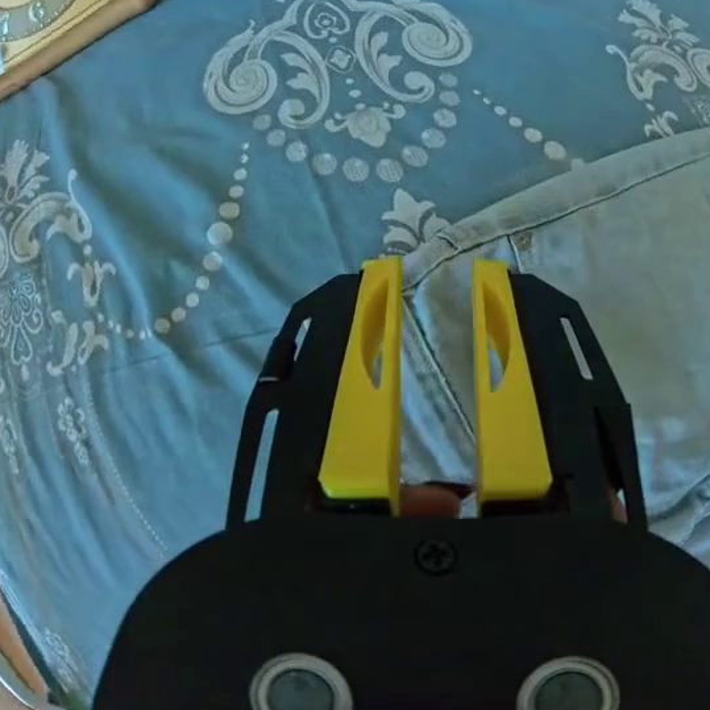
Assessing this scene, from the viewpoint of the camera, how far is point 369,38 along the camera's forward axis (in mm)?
286

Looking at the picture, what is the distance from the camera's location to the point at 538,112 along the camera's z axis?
0.883ft

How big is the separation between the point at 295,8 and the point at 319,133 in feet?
0.606

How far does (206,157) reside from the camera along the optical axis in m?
0.301

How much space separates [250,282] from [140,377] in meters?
0.133

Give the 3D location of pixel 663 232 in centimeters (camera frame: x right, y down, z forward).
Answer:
(27.0, -9.9, 23.9)

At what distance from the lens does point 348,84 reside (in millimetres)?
289

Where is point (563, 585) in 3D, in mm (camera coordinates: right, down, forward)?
(29, 37, 46)

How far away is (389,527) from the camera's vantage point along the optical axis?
58mm

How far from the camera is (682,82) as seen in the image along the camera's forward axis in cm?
24.4

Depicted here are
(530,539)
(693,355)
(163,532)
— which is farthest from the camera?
(163,532)

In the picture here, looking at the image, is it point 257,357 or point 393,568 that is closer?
point 393,568

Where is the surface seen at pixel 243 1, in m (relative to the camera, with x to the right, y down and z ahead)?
(-0.160, -0.393, 0.300)

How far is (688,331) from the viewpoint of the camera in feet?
0.800

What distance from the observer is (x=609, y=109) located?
0.851 feet

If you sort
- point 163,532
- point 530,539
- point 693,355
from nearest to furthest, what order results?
point 530,539, point 693,355, point 163,532

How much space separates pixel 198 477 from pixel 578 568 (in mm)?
312

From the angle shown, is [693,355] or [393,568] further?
[693,355]

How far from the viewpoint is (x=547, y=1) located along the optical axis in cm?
26.0

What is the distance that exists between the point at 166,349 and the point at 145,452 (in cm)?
9.4

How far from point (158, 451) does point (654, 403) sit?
418 mm

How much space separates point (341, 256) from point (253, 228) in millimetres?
80
